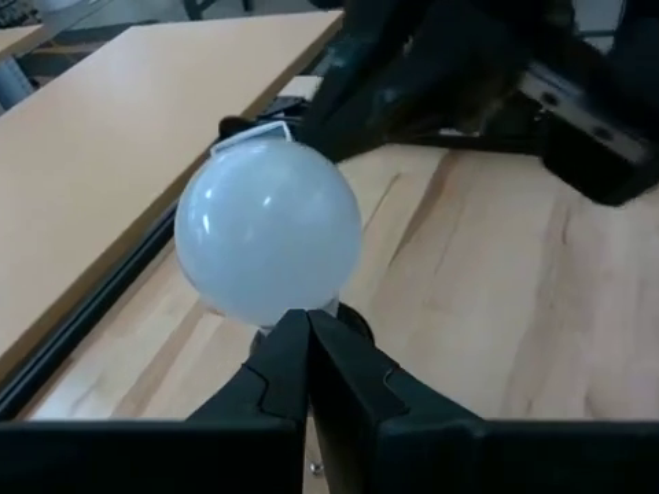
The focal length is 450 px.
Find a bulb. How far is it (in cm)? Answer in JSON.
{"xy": [267, 224], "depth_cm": 12.4}
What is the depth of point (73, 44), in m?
3.992
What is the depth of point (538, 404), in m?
0.342
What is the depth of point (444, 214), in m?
0.508
